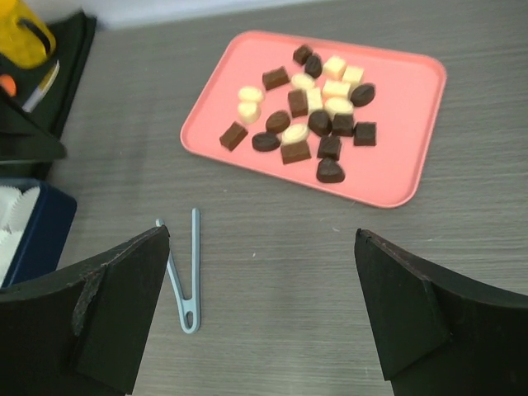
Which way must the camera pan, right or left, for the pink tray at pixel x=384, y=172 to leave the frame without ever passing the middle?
left
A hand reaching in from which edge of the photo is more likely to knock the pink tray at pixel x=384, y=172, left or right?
right
